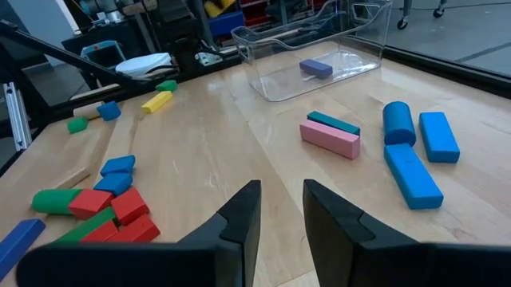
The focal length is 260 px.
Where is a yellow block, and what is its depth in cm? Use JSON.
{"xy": [152, 106], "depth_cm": 52.2}
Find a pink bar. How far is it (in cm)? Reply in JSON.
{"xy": [329, 138], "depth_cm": 29.8}
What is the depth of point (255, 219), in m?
0.076
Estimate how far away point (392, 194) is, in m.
0.239
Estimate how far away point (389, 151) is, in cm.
26.6
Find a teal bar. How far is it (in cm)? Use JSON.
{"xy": [316, 116], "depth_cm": 32.8}
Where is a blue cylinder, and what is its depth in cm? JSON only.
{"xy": [398, 123], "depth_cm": 27.8}
